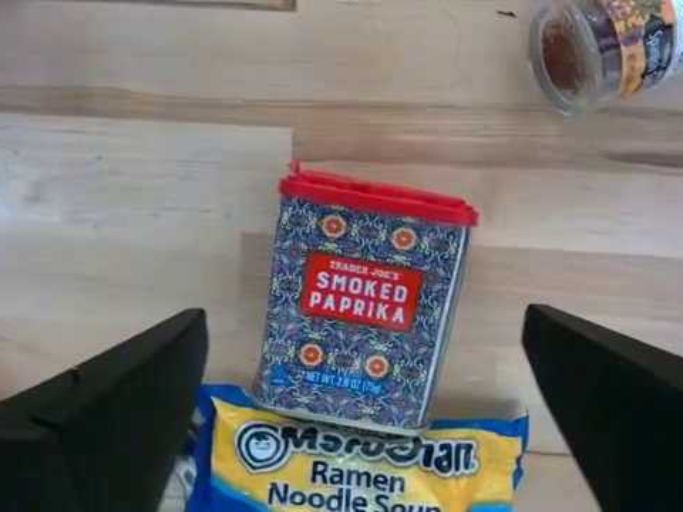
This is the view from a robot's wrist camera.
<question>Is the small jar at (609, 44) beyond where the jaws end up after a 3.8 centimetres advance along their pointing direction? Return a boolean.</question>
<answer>True</answer>
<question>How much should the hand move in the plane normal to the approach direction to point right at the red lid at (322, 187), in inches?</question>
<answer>Left: 0.6 inches / up: 1.0 inches.</answer>
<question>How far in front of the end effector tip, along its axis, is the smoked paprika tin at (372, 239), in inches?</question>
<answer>1.5 inches.</answer>
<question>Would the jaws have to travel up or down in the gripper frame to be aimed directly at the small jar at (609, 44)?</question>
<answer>Up.</answer>
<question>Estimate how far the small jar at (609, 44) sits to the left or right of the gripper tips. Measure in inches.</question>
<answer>Right: 3.0 inches.</answer>
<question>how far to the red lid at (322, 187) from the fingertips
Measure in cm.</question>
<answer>5.2 centimetres.</answer>
